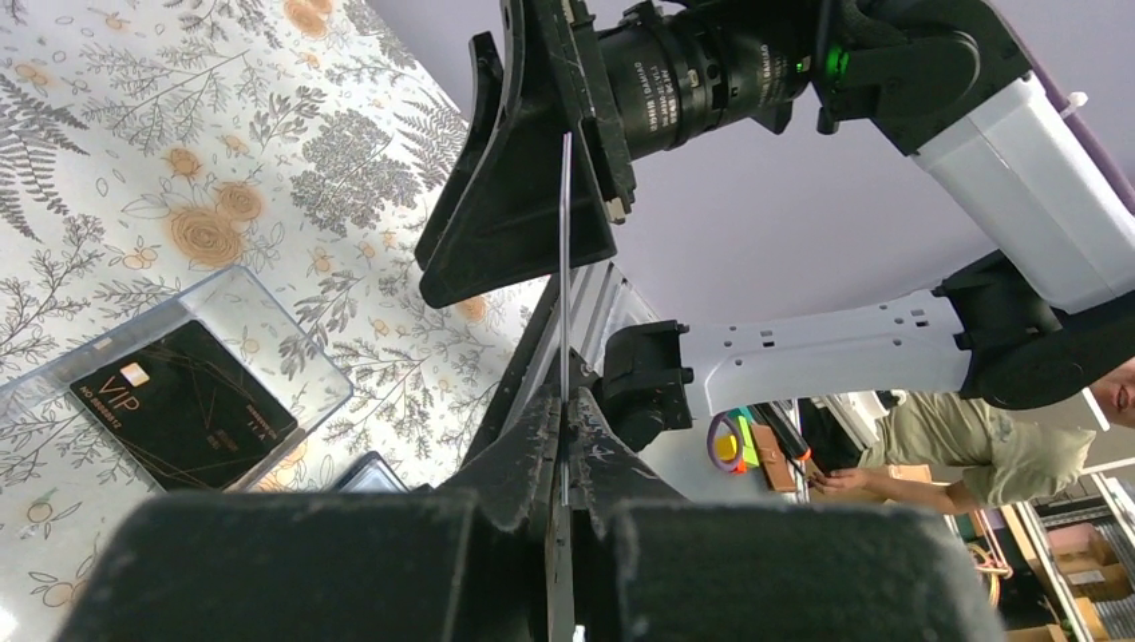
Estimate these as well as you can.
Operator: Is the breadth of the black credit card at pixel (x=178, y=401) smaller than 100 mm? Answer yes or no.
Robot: yes
